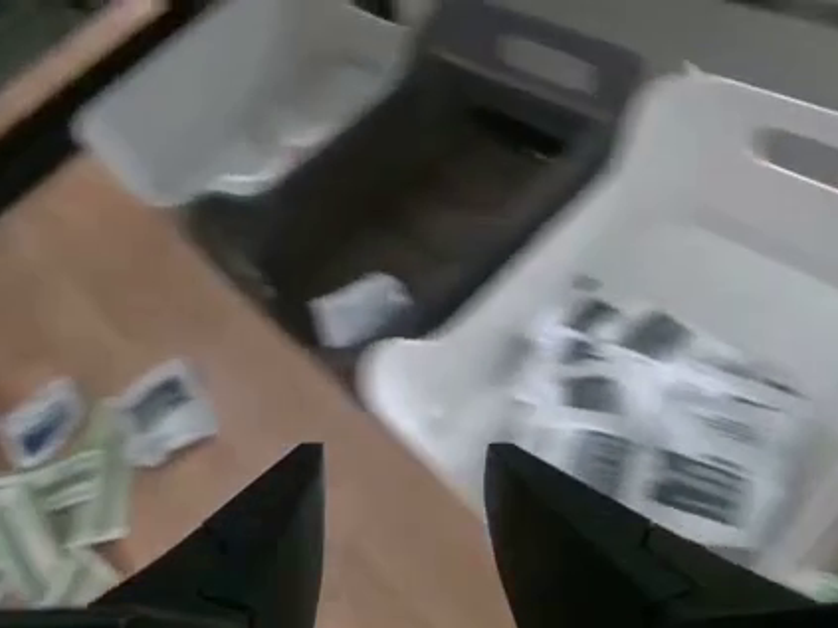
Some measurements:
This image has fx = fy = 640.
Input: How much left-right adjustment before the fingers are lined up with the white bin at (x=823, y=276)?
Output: Maybe 7.6 inches right.
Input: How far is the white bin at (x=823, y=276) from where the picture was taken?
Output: It's roughly 10.8 inches from the lens.
